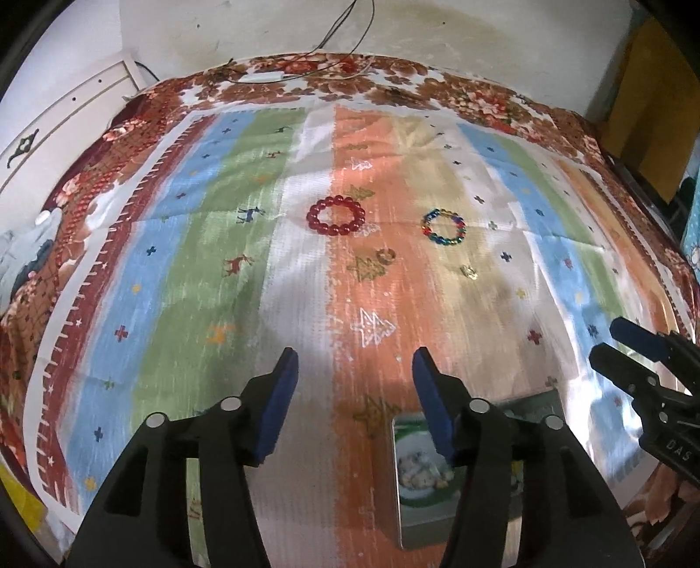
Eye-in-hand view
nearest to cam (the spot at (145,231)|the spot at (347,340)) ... The spot at (347,340)
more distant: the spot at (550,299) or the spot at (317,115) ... The spot at (317,115)
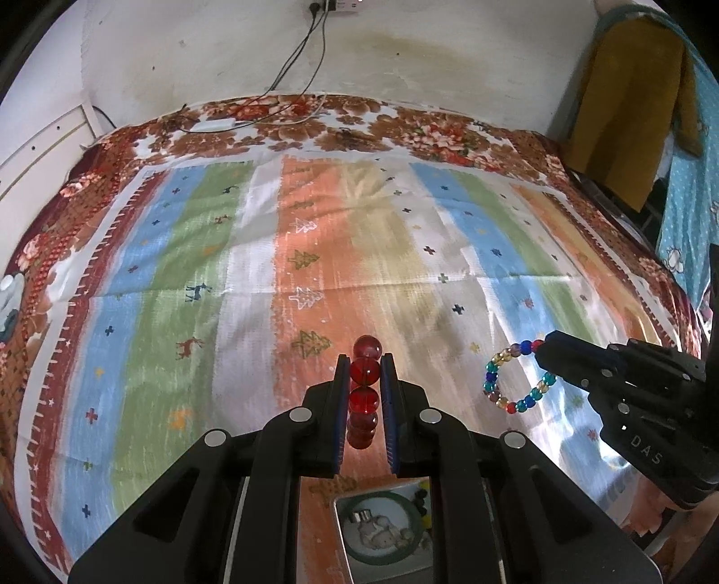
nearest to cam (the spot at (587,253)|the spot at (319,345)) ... The spot at (319,345)
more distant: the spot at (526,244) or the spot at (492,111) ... The spot at (492,111)
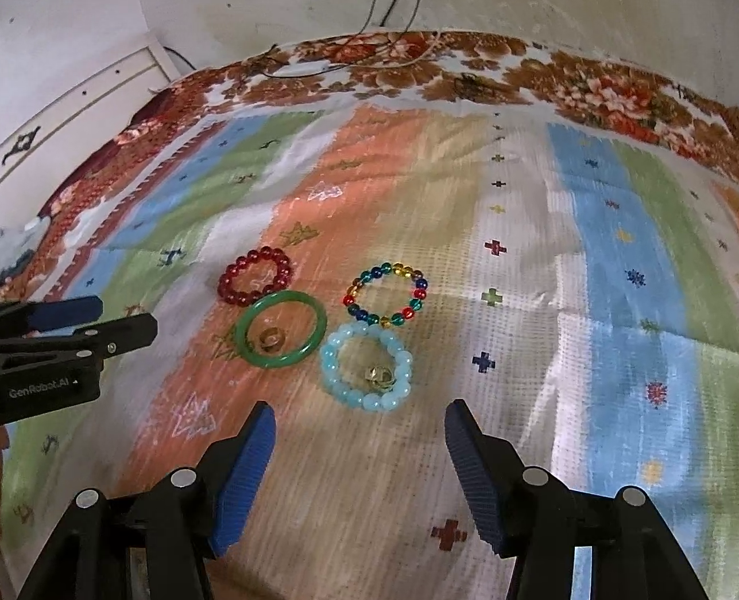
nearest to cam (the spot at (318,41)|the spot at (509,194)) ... The spot at (509,194)
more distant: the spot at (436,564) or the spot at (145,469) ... The spot at (145,469)
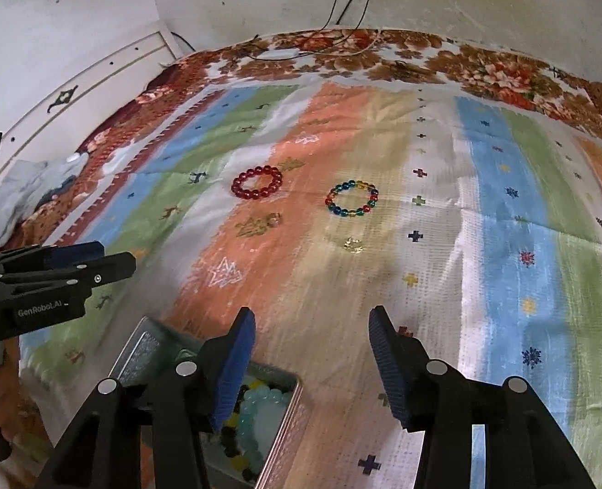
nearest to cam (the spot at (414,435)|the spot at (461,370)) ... The spot at (414,435)
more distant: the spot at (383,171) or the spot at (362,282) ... The spot at (383,171)
